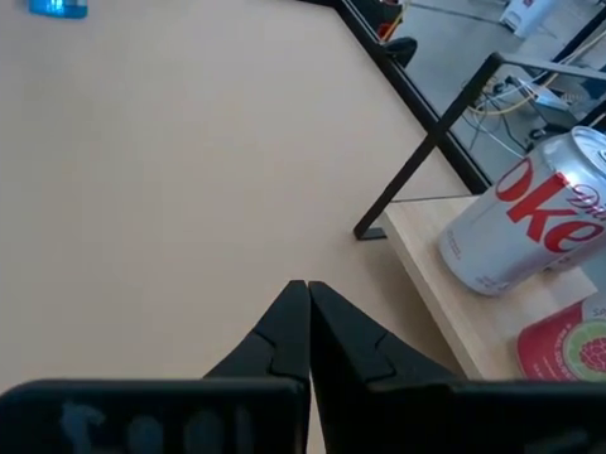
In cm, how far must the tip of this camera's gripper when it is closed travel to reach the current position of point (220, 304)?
17.9

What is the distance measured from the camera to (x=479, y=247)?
30.4 cm

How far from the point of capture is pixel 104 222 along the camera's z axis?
10.81 inches

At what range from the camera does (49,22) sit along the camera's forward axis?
1.275ft

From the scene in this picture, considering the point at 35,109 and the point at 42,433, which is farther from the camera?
the point at 35,109

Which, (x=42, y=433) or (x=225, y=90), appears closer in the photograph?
(x=42, y=433)

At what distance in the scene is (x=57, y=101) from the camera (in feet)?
1.081

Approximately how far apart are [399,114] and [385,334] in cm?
52.9

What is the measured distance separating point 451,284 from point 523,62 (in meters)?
0.161

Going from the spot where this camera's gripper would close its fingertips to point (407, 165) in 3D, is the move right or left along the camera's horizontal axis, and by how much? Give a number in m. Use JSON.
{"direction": "right", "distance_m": 0.077}

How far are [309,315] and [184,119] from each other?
33.6 centimetres

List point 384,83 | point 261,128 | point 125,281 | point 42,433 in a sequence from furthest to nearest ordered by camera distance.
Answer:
point 384,83 > point 261,128 > point 125,281 > point 42,433

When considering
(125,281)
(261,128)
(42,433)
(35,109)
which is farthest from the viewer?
(261,128)

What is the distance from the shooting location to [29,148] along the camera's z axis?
28.9 centimetres

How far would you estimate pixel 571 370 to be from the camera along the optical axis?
0.265 metres

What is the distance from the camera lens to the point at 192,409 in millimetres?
33

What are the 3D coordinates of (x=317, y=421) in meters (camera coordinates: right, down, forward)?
(0.008, 0.114, 0.239)

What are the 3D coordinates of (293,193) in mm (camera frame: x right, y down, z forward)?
(-9, -30, 378)

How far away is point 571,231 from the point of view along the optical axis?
265mm

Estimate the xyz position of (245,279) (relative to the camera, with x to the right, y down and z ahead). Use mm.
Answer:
(-42, 38, 297)

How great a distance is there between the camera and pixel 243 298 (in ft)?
0.939

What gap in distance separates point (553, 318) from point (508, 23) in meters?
4.892

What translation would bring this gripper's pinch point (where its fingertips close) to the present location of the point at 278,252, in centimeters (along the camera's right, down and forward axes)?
(-2.2, 0.1, 21.6)

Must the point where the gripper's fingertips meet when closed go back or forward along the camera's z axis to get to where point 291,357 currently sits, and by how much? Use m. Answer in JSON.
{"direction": "back", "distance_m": 0.044}

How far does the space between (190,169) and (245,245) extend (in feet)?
0.276

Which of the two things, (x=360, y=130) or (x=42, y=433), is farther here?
(x=360, y=130)

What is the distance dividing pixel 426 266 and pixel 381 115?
0.901 ft
